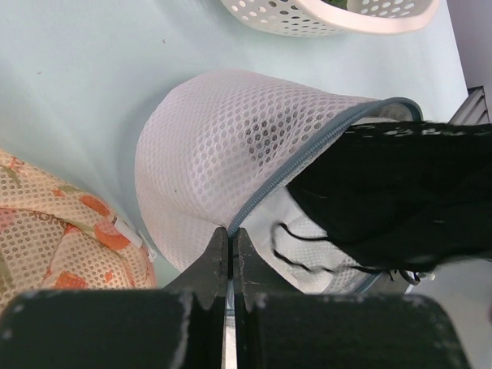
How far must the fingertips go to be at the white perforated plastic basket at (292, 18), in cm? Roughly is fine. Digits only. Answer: 19
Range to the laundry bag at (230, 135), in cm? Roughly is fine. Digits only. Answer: 16
